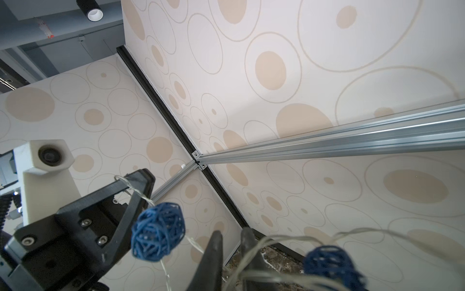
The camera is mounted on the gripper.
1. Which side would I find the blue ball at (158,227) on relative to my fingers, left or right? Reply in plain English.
Compared with the jaws, the blue ball at (158,227) is off to the left.
